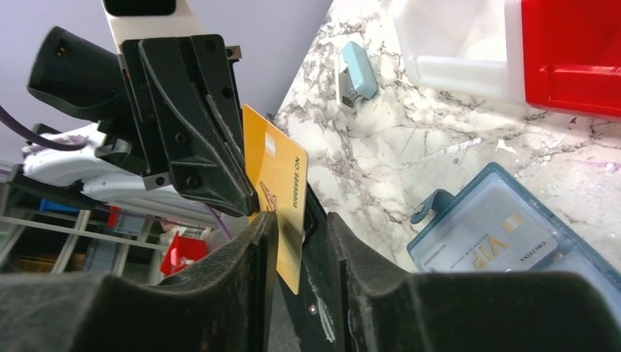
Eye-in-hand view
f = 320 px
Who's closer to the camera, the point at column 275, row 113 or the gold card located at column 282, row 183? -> the gold card located at column 282, row 183
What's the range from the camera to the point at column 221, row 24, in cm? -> ~61.2 centimetres
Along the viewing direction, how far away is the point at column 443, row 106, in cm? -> ~30.0 centimetres
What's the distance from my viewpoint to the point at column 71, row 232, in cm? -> ~248.9 centimetres
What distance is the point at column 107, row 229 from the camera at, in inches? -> ~100.8 inches
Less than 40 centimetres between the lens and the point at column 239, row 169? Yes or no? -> yes
